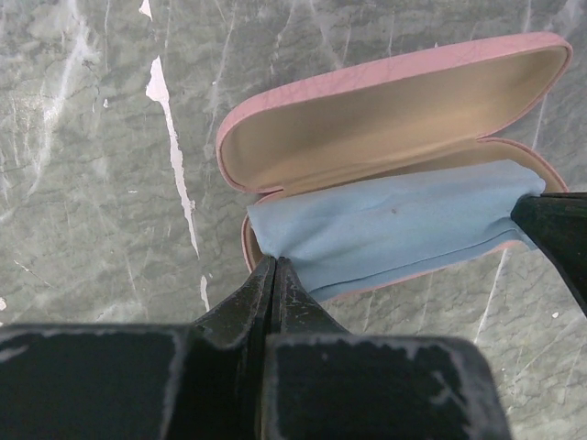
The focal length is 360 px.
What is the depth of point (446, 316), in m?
0.22
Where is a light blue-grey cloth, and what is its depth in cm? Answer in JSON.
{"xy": [370, 234], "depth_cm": 15.2}
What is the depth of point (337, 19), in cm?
18.6
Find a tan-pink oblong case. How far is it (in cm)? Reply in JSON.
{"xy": [425, 110], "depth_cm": 17.2}
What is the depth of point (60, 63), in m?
0.17
